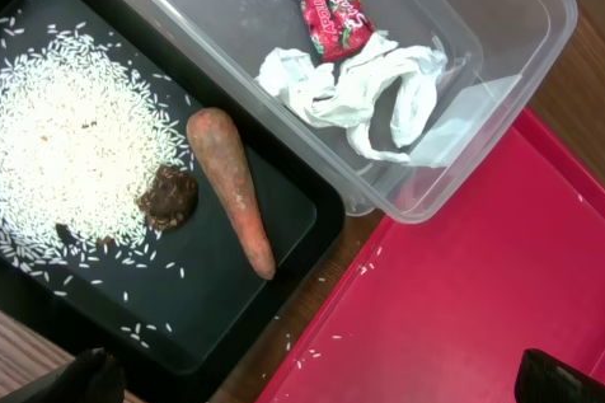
Question: is it lined up with the carrot at column 233, row 186 within 4 cm or not
Answer yes or no.
Answer: no

Question: Tell me if the tool tip is pointed at the red sauce packet at column 334, row 20 with no more than 4.6 cm of miss. Answer yes or no.
Answer: no

Question: After going 8.9 cm forward, am I still short of the rice at column 52, row 135? Answer yes or no.
Answer: yes

Question: In the gripper frame, what is the left/right and up/down move toward the crumpled tissue at column 357, row 84? No need to be exact.
Answer: 3 cm right, 3 cm up

Question: Is the target, the rice at column 52, row 135, left or right of where the fingers are?
Answer: left

Question: Which way to the black tray at column 280, row 262 from the tool tip, left or right?
Answer: left

Question: Would the gripper still be short of the crumpled tissue at column 357, row 84 after advancing 12 cm in the direction it points? Answer yes or no.
Answer: yes

